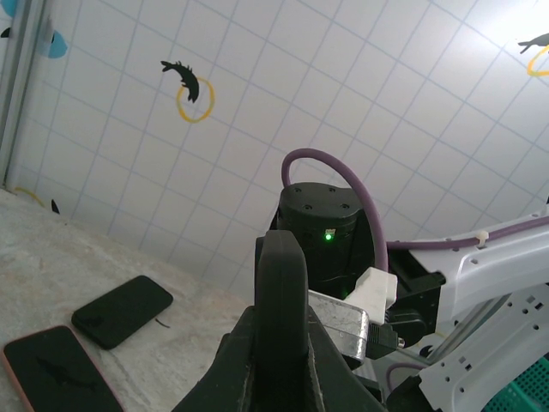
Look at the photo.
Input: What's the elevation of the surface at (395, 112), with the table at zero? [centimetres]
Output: 43.9
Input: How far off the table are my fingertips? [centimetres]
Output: 33.5
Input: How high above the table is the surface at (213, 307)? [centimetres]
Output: 0.0
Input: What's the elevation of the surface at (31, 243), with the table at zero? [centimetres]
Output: 0.0
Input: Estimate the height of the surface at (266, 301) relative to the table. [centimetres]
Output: 35.1
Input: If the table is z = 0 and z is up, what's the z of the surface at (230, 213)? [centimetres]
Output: 12.0
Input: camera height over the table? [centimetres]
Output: 39.3
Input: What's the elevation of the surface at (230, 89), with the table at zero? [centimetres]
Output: 33.7
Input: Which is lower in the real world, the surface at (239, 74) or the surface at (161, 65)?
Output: surface at (161, 65)
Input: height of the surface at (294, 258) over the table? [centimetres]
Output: 36.0
